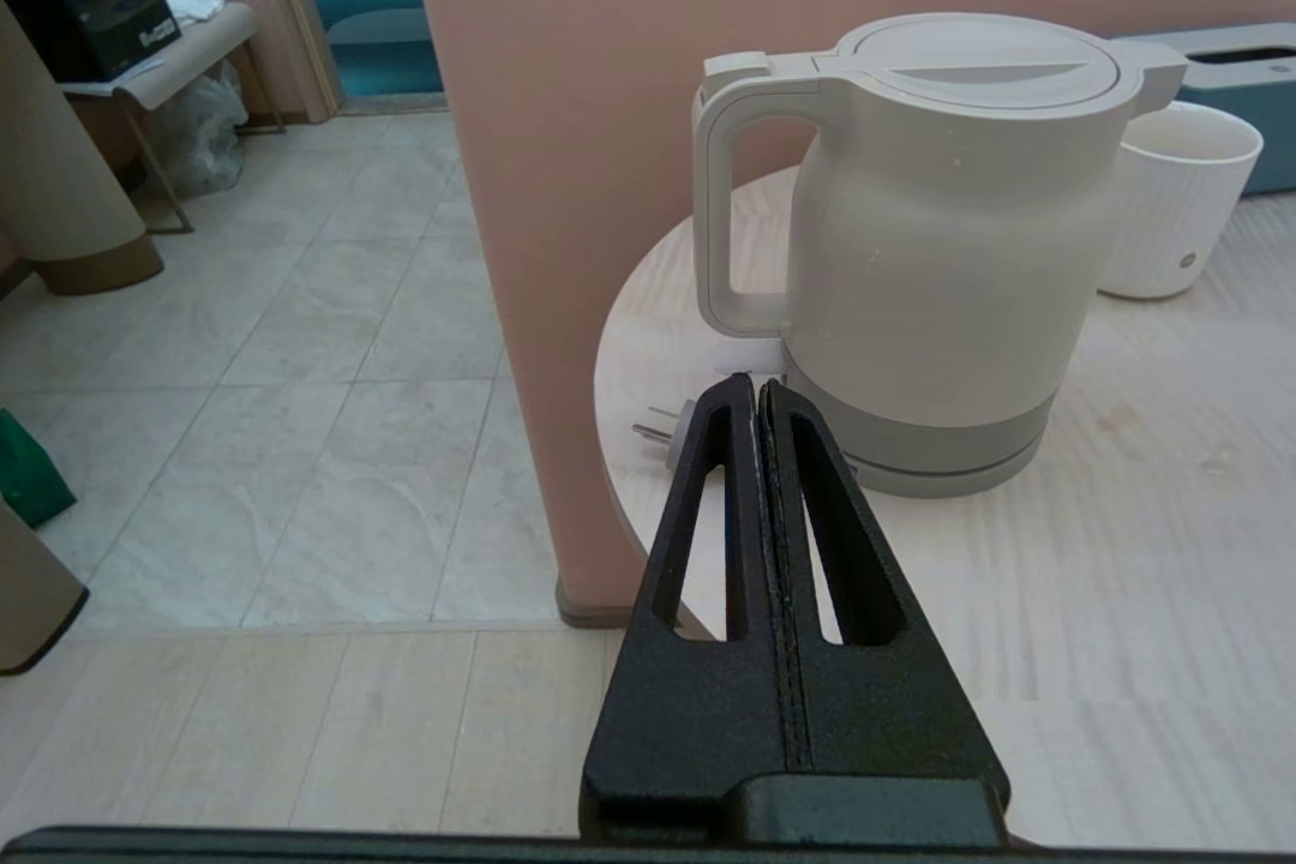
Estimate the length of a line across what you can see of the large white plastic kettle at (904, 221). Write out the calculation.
Actual size ≈ 18.1 cm
Edges: (693, 139), (1092, 295)
Size in the image = sqrt((1092 - 693)^2 + (295 - 139)^2) = 428 px
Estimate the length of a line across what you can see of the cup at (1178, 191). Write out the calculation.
Actual size ≈ 12.7 cm
Edges: (1147, 297), (1203, 106)
Size in the image = sqrt((1203 - 1147)^2 + (297 - 106)^2) = 199 px
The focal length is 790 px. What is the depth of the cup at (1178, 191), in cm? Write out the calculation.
Depth = focal length * actual size / size in the image = 790 * 12.7 / 199 = 50.4 cm
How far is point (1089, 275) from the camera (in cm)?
32.6
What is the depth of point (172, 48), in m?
2.028
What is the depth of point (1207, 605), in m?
0.345
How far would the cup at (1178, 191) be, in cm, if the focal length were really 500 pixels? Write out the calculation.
Depth = focal length * actual size / size in the image = 500 * 12.7 / 199 = 31.9 cm
